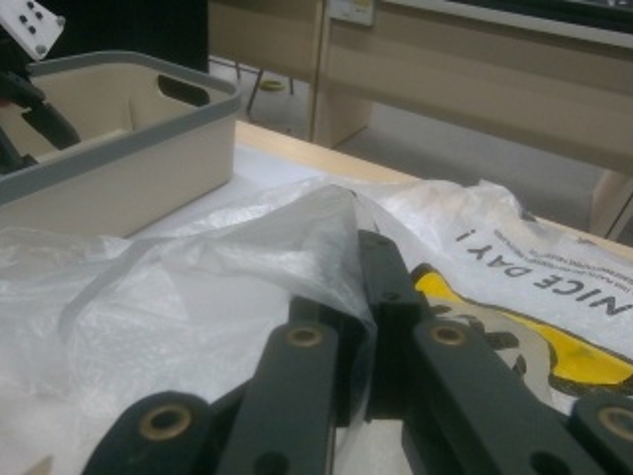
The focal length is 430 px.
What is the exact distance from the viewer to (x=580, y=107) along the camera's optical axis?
1.347m

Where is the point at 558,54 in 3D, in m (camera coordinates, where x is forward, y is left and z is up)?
(1.304, -0.736, 0.557)

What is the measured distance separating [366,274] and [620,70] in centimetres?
153.4

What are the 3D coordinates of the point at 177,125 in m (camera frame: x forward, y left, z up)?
(0.338, 0.110, 0.088)

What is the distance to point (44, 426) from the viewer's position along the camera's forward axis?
22.0 cm

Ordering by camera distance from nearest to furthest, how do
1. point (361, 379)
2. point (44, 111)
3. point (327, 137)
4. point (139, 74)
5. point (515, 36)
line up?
point (361, 379) → point (44, 111) → point (139, 74) → point (515, 36) → point (327, 137)

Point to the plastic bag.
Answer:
[192,287]

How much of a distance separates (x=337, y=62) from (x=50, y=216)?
1.562 meters

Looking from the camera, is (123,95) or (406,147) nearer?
(123,95)

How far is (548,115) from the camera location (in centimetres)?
140.8

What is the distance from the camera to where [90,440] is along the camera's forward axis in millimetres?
215

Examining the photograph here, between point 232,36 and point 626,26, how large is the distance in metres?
1.407

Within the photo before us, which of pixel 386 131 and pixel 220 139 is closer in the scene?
pixel 220 139

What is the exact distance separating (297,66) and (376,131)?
0.673m

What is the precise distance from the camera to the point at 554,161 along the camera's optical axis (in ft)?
7.280

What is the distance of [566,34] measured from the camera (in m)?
1.217

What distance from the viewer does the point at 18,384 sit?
22.8cm

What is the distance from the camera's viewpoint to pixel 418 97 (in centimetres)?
159.0
